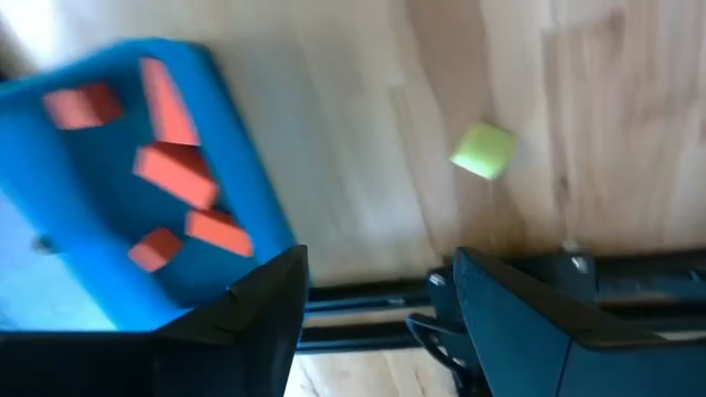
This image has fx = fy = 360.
[INFO] the red block at pixel column 82, row 108 camera range: 273mm
[INFO] TCP advance needed to reach the yellow-green block at pixel column 483, row 153: 146mm
[INFO] up/down move to align with the yellow-green block at pixel column 483, row 153 (tool frame): up by 3mm
[INFO] the red block at pixel column 82, row 108 L/R of the gripper: left
[INFO] camera range to the orange-red cube at pixel column 170, row 164: 278mm
